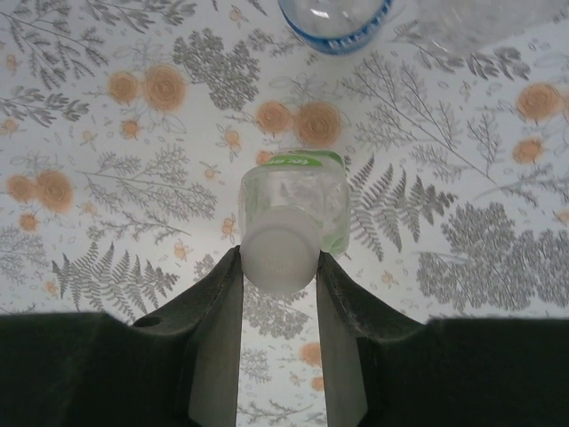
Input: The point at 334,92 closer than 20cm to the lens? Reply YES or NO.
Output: NO
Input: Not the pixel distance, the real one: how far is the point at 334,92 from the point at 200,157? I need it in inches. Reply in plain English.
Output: Taking depth into account, the point at 334,92 and the point at 200,157 are 5.5in apart.
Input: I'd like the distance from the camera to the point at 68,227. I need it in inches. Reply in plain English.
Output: Looking through the camera, the point at 68,227 is about 15.1in away.
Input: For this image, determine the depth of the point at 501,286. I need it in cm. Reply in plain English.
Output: Looking through the camera, the point at 501,286 is about 32.2cm away.
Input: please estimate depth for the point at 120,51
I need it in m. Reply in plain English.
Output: The point at 120,51 is at a depth of 0.321m.
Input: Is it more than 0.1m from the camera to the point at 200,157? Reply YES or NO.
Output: YES
